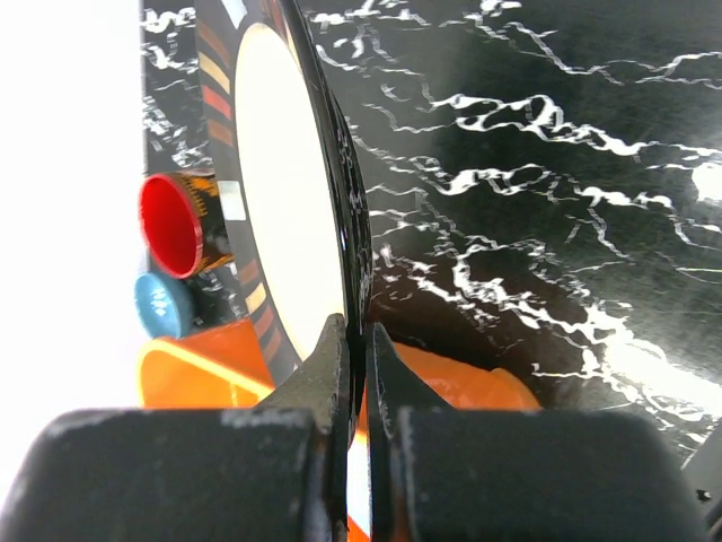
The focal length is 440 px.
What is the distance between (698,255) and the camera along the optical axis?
0.934ft

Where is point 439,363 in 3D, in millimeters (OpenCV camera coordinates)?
(63, 75, 380)

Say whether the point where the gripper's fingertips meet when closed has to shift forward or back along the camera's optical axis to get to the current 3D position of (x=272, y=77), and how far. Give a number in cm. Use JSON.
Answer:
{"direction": "forward", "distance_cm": 2.8}

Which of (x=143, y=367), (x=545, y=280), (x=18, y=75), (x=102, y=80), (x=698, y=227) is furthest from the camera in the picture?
(x=102, y=80)

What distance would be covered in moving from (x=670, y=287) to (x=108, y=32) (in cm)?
64.7

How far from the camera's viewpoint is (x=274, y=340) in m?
0.28

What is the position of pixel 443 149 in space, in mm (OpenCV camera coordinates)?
(65, -105, 366)

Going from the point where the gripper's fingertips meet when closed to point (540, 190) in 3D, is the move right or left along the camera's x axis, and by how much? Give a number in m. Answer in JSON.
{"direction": "right", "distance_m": 0.133}

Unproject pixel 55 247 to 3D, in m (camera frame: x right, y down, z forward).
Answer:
(-0.415, -0.037, 0.585)

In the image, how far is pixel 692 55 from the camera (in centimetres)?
26.0

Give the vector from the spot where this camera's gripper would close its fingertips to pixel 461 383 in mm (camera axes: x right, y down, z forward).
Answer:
(77, 65, 197)

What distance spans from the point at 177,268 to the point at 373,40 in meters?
0.29

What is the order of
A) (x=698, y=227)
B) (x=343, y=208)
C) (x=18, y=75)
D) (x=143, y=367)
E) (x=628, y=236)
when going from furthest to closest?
(x=18, y=75) → (x=143, y=367) → (x=628, y=236) → (x=698, y=227) → (x=343, y=208)

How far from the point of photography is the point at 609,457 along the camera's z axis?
0.03 meters

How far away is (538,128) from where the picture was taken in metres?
0.32

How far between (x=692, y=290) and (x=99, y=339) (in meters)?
0.76

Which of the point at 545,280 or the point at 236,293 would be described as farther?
the point at 236,293

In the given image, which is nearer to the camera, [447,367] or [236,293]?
[447,367]

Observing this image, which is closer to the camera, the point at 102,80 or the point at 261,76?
the point at 261,76

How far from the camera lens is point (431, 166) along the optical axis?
0.38 meters

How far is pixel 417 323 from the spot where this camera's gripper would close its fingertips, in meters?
0.29

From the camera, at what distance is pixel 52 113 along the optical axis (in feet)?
1.70

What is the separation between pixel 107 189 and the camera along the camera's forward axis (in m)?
0.61

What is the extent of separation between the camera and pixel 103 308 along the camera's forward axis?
2.231 feet

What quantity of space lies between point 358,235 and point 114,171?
618 mm

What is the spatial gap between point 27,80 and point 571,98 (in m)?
0.56

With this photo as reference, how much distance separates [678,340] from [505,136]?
19.0cm
